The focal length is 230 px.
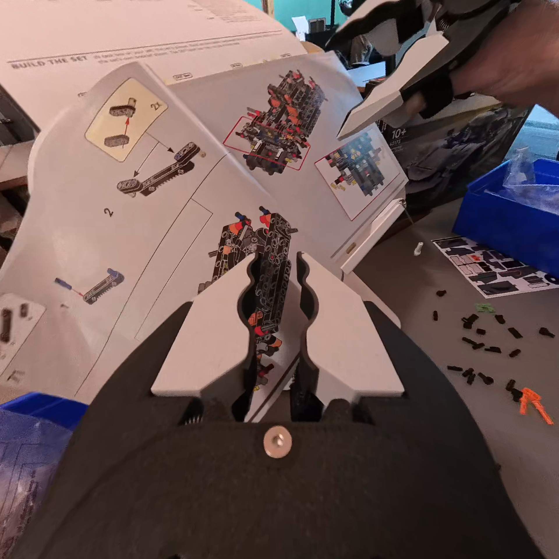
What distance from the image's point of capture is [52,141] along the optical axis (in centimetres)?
13.6

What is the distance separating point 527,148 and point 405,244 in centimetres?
21.6

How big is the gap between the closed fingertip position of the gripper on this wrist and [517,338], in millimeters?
400

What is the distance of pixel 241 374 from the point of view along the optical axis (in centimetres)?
7.0

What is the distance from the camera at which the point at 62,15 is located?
0.181 m

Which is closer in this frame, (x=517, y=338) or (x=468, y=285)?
(x=517, y=338)

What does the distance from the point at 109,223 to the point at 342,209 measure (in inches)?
7.86

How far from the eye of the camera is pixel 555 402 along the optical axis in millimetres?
280

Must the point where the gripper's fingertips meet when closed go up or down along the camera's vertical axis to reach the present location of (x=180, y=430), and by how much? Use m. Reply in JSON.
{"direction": "down", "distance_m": 0.048}

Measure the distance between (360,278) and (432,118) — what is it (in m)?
0.297

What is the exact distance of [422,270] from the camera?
0.441m

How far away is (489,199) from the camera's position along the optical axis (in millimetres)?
418

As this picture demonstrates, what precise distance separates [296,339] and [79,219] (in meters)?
0.155

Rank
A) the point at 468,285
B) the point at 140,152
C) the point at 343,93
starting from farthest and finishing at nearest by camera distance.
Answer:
the point at 468,285 > the point at 343,93 > the point at 140,152

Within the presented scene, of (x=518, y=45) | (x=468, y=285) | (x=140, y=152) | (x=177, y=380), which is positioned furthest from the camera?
(x=468, y=285)

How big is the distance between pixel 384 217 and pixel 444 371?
0.743 feet

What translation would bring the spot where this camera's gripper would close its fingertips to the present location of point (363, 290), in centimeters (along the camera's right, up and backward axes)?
(15.0, -3.5, -26.5)

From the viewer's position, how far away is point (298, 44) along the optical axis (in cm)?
27.1

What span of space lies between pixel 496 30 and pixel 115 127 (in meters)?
0.295

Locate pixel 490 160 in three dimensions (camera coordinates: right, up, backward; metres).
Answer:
(0.481, 0.272, -0.536)

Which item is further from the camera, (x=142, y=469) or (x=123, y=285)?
(x=123, y=285)

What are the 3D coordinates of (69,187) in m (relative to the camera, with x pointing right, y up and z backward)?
(-0.124, 0.054, -0.138)

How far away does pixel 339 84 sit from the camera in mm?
284

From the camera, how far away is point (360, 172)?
0.271 m

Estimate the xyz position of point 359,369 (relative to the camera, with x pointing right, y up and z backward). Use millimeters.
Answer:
(23, -26, -68)

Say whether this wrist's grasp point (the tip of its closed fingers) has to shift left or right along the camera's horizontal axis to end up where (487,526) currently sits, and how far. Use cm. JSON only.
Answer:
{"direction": "right", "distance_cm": 3.5}
